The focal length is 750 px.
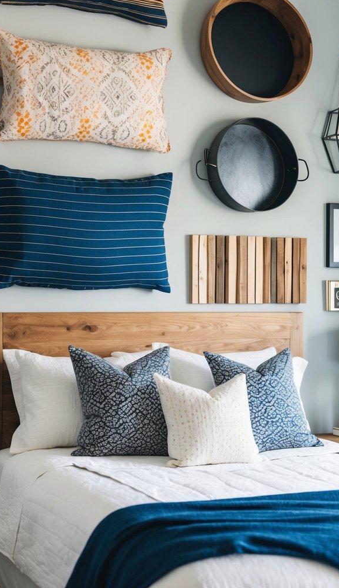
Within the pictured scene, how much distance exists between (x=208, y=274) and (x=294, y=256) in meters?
0.51

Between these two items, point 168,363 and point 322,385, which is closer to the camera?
point 168,363

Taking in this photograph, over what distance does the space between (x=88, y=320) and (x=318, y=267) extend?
1.29 meters

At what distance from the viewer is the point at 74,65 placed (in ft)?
10.7

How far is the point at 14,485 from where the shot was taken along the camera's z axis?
274cm

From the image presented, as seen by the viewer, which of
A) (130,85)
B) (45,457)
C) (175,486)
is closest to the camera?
(175,486)

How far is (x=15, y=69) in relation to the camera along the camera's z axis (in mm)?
3151

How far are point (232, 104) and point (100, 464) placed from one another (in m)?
1.94

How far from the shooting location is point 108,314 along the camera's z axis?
3.39 meters

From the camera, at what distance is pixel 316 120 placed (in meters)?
3.90

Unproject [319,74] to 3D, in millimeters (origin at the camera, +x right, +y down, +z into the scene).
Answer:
(788, -1153, 3902)

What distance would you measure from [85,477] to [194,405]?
0.51 metres

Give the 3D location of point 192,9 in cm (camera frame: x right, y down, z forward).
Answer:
(11, -138, 360)

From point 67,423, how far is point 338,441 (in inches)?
52.8

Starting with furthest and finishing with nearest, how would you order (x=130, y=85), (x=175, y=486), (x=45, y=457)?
(x=130, y=85), (x=45, y=457), (x=175, y=486)

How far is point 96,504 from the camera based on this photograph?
2191 mm

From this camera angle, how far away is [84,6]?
3337mm

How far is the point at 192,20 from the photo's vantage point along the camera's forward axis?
3.60 metres

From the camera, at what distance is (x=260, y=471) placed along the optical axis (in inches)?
103

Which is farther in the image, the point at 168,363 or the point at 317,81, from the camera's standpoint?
the point at 317,81

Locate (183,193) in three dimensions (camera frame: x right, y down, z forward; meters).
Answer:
(0.07, -0.48, 3.59)

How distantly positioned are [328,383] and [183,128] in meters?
1.50

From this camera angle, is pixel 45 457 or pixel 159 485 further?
pixel 45 457
